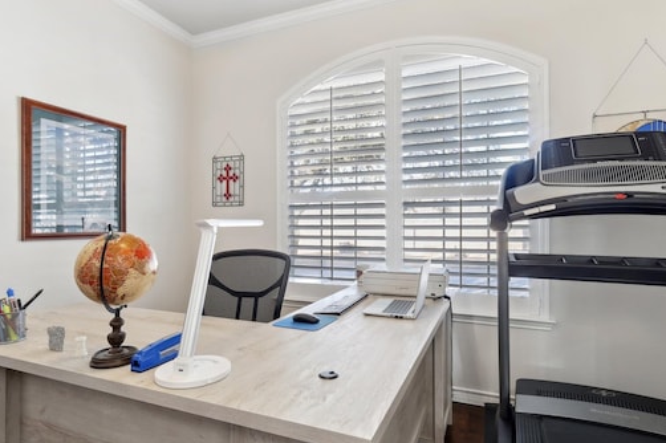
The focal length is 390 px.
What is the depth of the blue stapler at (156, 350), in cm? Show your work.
Edge pixels: (130, 366), (181, 342)
Actual size ≈ 17.0 cm
Apparent size = sqrt((181 - 130)^2 + (366 - 342)^2) = 56 px
Distance from the camera = focal length * actual size / apparent size = 390 * 17.0 / 56 = 118.4 cm
